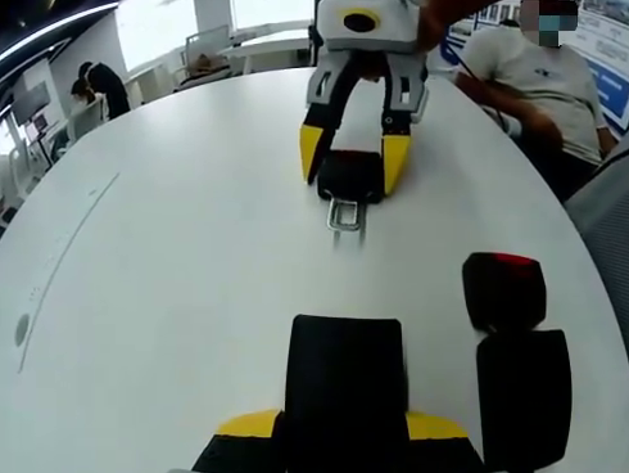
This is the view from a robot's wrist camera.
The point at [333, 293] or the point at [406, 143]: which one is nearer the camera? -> The point at [333, 293].
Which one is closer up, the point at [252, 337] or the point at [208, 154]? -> The point at [252, 337].
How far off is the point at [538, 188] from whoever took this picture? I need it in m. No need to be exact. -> Approx. 0.23 m.
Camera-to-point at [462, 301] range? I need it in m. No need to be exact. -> Approx. 0.15 m.
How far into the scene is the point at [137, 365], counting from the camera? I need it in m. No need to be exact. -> Approx. 0.13 m.
